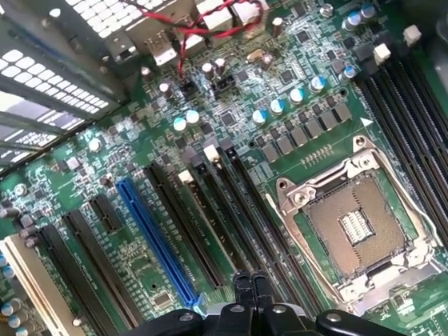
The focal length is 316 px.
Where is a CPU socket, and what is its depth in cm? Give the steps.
Position in the image: (355, 220)
Endpoints: (325, 171), (395, 287)
Span in pixels = sqrt((395 - 325)^2 + (287 - 171)^2) = 135 px
Actual span ≈ 8.4 cm
Depth = focal length * actual span / span in pixels = 316 * 8.4 / 135 = 19.7 cm
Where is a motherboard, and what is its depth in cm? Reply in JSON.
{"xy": [235, 135], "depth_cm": 20.4}
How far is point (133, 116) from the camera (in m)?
0.205
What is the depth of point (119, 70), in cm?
19.4
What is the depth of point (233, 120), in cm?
20.3
